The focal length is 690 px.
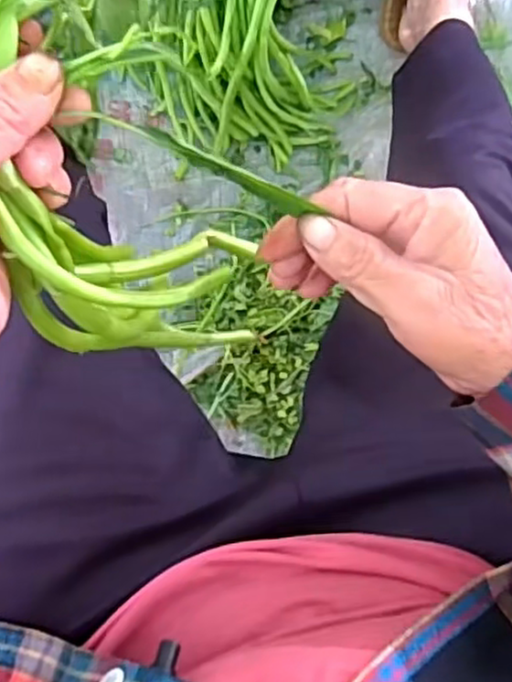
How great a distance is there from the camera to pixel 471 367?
266 millimetres

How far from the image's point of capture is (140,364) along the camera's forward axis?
1.500ft

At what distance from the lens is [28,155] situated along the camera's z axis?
9.38 inches

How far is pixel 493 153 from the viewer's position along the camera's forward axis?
1.648 ft

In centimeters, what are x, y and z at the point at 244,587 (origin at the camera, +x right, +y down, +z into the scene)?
(-0.5, 11.4, 33.8)

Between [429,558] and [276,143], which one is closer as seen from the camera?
[429,558]

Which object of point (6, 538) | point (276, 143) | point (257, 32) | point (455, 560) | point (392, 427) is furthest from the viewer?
point (276, 143)

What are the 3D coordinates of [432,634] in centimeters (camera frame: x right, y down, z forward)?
(6.7, 10.9, 26.8)

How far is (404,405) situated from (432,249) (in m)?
0.186

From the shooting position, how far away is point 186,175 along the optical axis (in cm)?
83.2

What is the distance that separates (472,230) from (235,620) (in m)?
0.202

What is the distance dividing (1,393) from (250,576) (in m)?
0.176

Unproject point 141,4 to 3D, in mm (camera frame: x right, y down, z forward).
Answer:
(-59, -172, 338)

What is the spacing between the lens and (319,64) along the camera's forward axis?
83.5 cm

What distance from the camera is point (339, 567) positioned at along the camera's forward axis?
1.126 feet

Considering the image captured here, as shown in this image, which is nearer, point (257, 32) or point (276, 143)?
point (257, 32)

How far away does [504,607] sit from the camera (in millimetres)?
300

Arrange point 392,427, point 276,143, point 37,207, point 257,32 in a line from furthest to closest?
point 276,143 > point 257,32 > point 392,427 > point 37,207

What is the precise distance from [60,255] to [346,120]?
25.62 inches

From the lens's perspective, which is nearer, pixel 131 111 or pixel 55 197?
pixel 55 197

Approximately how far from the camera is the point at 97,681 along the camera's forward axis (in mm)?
304

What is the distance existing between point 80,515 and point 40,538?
0.074ft

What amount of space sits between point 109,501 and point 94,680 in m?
0.112
